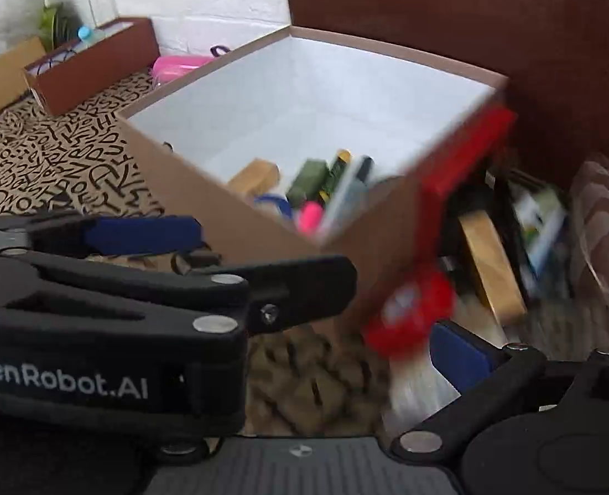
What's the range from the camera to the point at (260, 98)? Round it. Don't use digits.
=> Twenty-one inches.
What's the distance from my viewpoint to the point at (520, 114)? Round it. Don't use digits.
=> Fourteen inches.
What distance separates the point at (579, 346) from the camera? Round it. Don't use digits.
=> Eight inches.
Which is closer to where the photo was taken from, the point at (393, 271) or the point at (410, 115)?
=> The point at (393, 271).
